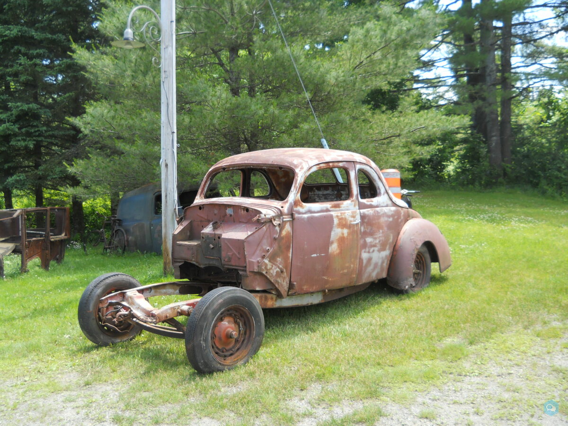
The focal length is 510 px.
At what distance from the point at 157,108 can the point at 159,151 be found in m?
1.25

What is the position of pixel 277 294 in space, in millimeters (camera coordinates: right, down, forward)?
(-68, 866, 5426)

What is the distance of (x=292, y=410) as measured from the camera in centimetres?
385

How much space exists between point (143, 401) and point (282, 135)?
27.3 ft

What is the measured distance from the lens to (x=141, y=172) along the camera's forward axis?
1184cm

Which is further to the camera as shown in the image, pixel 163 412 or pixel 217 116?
pixel 217 116

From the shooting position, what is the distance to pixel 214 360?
4.45 meters

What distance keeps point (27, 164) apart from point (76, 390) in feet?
51.8

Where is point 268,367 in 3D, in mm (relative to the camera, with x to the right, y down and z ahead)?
(-140, 1398, 4641)

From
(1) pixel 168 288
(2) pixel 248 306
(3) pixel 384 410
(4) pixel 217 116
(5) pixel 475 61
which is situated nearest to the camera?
(3) pixel 384 410

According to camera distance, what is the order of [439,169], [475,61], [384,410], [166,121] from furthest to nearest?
[439,169] > [475,61] > [166,121] > [384,410]

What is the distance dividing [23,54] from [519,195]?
19.1 metres

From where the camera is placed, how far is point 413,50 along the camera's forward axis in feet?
40.7

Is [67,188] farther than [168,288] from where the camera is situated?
Yes

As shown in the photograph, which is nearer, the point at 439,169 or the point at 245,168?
the point at 245,168

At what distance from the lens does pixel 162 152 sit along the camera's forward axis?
28.4 ft

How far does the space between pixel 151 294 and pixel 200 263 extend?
0.62 meters

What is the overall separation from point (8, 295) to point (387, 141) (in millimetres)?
9408

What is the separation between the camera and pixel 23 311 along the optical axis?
277 inches

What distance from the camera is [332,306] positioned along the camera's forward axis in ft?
21.4

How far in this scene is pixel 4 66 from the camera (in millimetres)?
17062

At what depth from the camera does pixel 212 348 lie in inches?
179

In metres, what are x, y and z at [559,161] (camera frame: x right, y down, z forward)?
(11.74, -2.21, 21.77)
